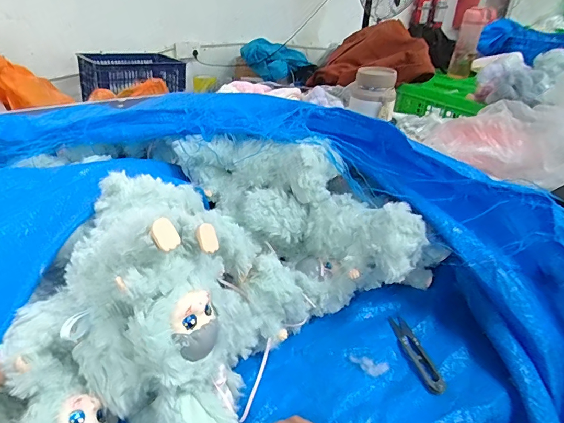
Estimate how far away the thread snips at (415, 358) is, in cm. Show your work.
Edge pixels: (393, 318), (440, 394)
True size ≈ 10.3 cm
Apparent size = √((440 - 393)² + (394 - 318)²) = 89 px
Focal length ≈ 390 px
Depth = focal length · true size / apparent size = 390 · 10.3 / 89 = 45.1 cm
